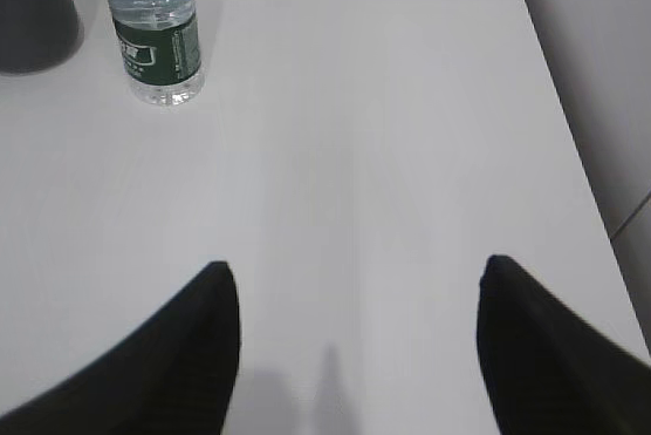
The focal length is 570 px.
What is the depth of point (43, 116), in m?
0.43
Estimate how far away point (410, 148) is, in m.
0.46
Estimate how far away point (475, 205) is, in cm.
43.2
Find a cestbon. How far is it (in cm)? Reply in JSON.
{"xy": [153, 14], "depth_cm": 37.3}
